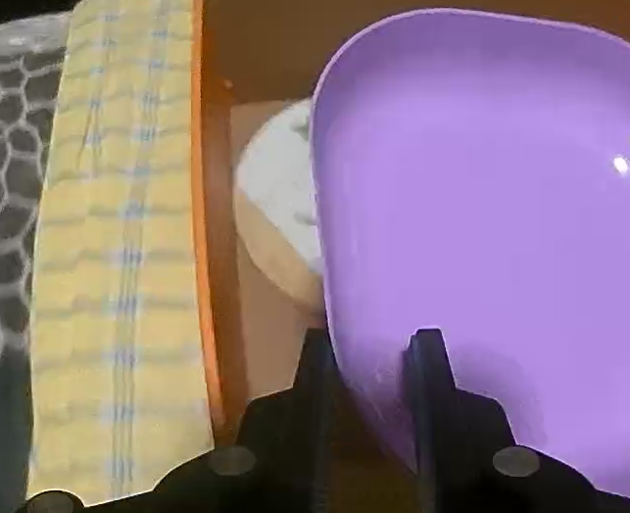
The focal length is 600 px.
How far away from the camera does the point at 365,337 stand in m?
0.137

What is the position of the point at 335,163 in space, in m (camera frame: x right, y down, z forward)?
(0.005, -0.023, 0.150)

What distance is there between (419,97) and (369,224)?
39 mm

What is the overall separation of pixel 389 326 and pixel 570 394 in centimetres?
5.0

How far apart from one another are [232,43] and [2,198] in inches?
6.90

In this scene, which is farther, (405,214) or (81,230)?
(81,230)

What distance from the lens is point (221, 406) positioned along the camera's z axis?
0.196 m

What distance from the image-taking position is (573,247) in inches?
5.92

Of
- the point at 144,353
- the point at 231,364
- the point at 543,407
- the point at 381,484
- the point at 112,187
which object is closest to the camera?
the point at 543,407

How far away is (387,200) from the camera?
0.496 ft

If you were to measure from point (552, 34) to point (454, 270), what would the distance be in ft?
0.235

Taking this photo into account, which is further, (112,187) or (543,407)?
(112,187)

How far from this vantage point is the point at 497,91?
0.158 meters

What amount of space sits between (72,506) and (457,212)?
115 millimetres

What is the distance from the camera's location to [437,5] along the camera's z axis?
1.062 feet

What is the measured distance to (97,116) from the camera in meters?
0.371

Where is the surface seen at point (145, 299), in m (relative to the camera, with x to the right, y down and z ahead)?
(-0.091, 0.024, 0.314)

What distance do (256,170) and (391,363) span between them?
225 millimetres

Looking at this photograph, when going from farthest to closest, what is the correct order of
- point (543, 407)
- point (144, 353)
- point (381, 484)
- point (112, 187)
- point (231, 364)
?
point (112, 187) > point (144, 353) > point (381, 484) > point (231, 364) > point (543, 407)

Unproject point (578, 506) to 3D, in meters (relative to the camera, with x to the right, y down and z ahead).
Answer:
(0.033, 0.033, 0.068)

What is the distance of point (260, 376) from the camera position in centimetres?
29.6

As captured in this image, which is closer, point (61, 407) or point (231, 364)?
point (231, 364)

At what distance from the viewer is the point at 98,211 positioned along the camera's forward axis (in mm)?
339
